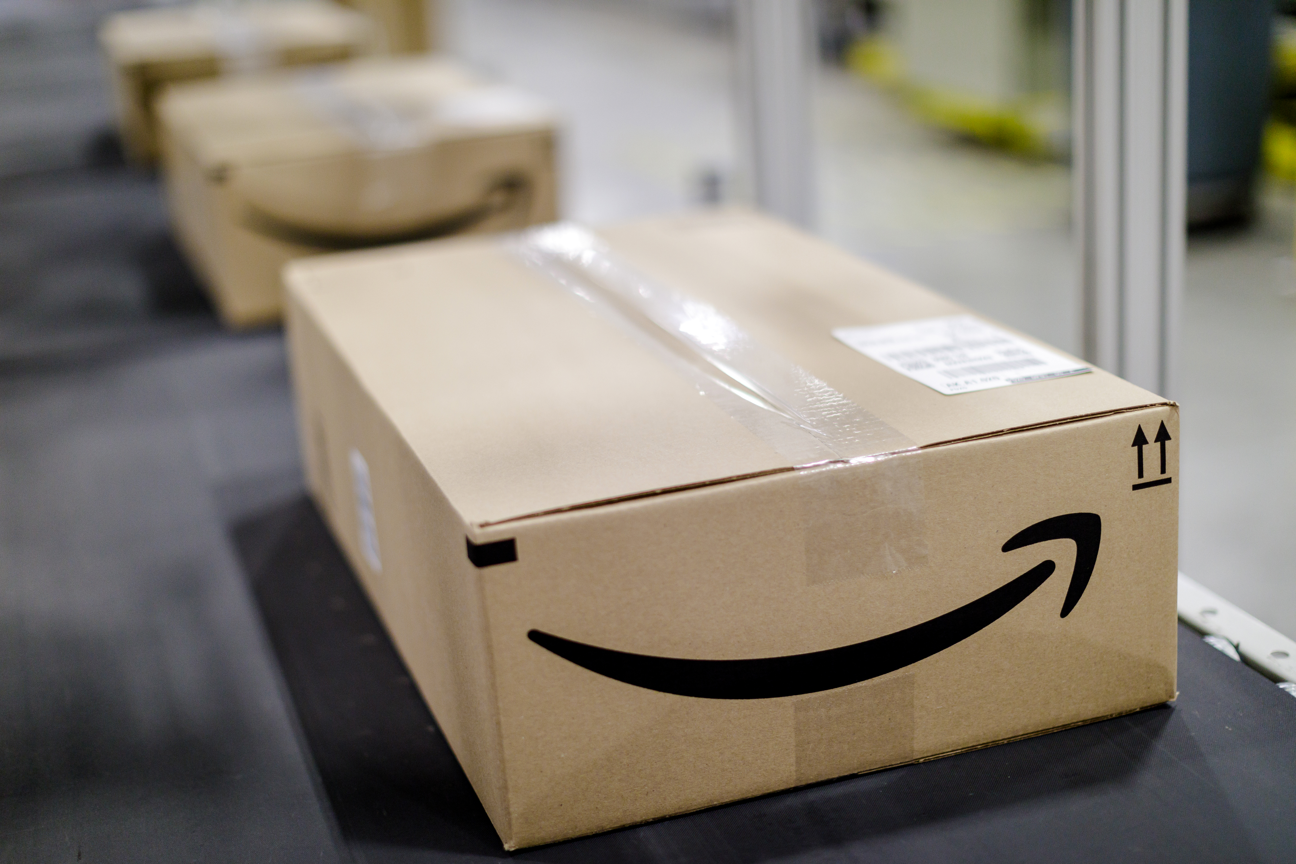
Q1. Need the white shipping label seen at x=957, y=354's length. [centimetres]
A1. Approx. 15.0 centimetres.

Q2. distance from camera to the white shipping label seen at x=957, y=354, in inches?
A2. Approx. 42.7 inches.

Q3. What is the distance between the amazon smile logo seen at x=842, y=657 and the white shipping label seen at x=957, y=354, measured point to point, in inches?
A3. Approx. 8.1 inches.

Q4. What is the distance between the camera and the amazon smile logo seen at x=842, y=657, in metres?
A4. Approx. 0.983 metres.

